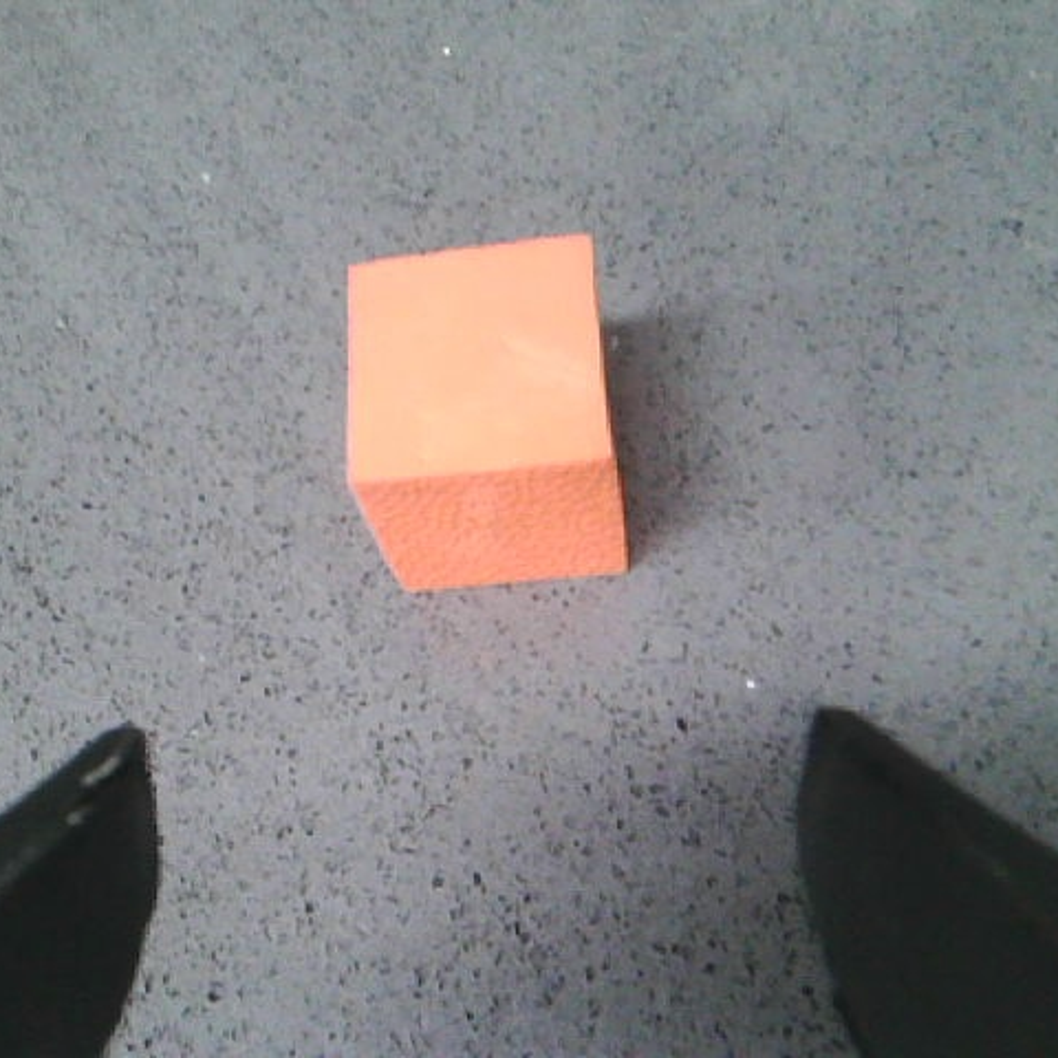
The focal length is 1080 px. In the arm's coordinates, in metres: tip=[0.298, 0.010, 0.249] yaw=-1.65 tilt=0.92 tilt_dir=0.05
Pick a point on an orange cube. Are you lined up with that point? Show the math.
Orange cube: at (483, 463)
Where the gripper would land if lowered vertically: (608, 986)
Gap right in the picture ≈ -0.015 m
Gap up in the picture ≈ 0.095 m
Picture right, in the arm's axes = (cos(yaw), sin(yaw)) = (cos(-1.65), sin(-1.65)) = (-0.079, -0.997)
Picture up, in the arm's axes = (-sin(yaw), cos(yaw)) = (0.997, -0.079)
Move = gap right × picture right + gap up × picture up = -0.015 × (-0.079, -0.997) + 0.095 × (0.997, -0.079) = (0.096, 0.007) m
Target = tip + move = (0.298, 0.010) + (0.096, 0.007) = (0.394, 0.017) m
Length of the move = √(0.096² + 0.007²) = 0.096 m
Lined up (within 0.02 m)? 0.096 ≥ 0.02, so no
